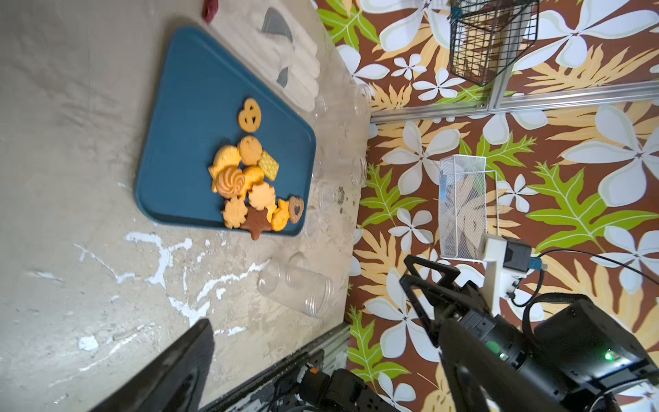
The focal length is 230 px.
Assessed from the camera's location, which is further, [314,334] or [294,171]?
[314,334]

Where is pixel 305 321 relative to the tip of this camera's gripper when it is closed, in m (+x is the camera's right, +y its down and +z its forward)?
(-0.055, 0.220, 0.469)

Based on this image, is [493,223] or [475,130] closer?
[493,223]

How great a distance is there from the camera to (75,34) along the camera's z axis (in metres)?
0.196

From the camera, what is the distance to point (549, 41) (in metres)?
0.506

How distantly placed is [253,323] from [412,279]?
0.288m

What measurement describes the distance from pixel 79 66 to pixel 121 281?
191mm

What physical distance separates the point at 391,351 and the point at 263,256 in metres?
0.582

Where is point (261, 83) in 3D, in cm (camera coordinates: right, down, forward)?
(-10.4, -17.8, 36.4)

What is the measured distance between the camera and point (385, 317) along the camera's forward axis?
774mm

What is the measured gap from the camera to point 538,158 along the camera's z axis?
2.166 feet

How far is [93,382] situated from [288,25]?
20.71 inches

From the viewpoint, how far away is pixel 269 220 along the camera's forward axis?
1.311 feet

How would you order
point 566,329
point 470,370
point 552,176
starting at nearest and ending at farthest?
point 470,370, point 566,329, point 552,176

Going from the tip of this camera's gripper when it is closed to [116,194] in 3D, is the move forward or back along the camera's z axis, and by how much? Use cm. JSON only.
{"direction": "forward", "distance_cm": 13.3}

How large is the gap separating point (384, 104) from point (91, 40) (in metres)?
0.791

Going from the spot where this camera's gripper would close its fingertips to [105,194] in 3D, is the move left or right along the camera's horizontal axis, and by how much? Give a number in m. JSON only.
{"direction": "left", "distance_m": 0.214}

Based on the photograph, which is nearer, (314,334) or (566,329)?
(566,329)

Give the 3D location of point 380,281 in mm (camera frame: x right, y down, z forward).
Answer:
(183, 253, 806)

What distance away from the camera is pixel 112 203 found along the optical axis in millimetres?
227

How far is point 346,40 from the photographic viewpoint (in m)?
0.590

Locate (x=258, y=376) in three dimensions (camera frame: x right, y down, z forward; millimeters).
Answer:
(-131, 307, 437)

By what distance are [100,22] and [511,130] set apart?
91.9 cm

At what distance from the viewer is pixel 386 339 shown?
29.94 inches

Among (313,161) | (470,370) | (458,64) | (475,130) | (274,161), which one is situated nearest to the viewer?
(470,370)

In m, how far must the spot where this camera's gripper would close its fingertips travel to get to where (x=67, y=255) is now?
0.254

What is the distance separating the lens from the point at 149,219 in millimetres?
244
